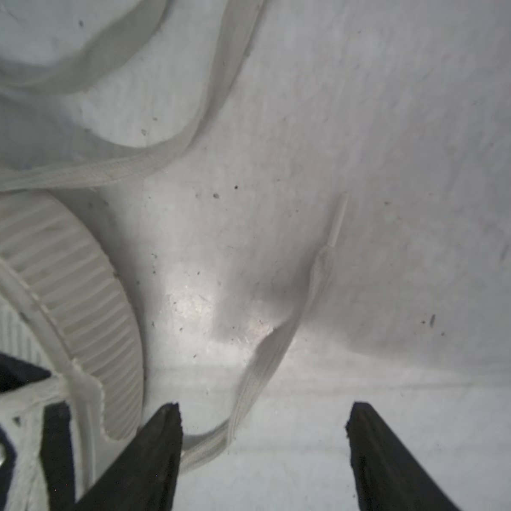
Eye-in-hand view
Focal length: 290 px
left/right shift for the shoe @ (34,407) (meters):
left: 0.071
